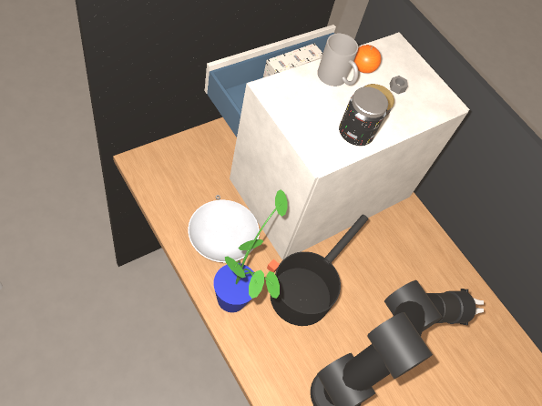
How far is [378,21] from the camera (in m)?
1.713

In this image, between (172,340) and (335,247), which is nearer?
(335,247)

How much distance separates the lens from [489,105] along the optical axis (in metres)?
1.467

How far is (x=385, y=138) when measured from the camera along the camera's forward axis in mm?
1305

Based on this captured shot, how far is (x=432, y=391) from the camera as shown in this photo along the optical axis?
4.696ft

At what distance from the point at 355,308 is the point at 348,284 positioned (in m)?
0.069

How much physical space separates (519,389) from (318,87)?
942 millimetres

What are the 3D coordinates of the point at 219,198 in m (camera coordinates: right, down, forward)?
(-0.145, -0.012, 1.626)

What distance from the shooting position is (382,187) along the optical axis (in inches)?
59.58

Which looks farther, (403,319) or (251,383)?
(251,383)

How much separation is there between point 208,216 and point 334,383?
0.573 metres

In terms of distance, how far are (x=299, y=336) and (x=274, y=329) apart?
65 mm

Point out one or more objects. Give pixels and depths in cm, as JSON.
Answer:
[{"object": "pot", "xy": [310, 282], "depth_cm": 153.1}, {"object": "nut", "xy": [400, 82], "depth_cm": 139.8}, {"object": "bowl", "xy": [221, 229], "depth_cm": 157.2}, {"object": "mug", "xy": [337, 64], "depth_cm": 130.3}]

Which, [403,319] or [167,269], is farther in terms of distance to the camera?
[167,269]

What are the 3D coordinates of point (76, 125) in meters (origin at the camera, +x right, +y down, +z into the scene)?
(-0.935, -0.376, 2.770)

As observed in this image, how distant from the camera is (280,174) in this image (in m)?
1.358

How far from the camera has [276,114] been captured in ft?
4.233

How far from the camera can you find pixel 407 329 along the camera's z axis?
1167 millimetres
